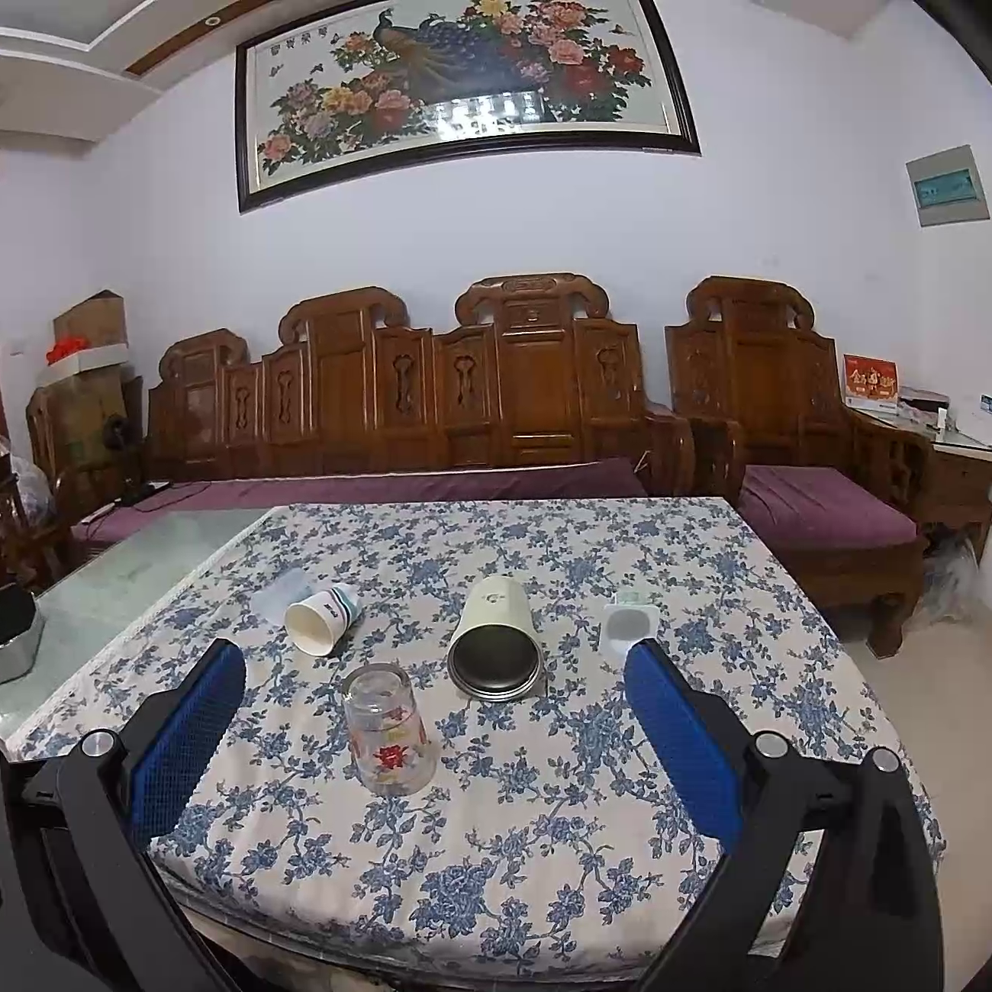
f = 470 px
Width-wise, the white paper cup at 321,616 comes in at 4 inches.
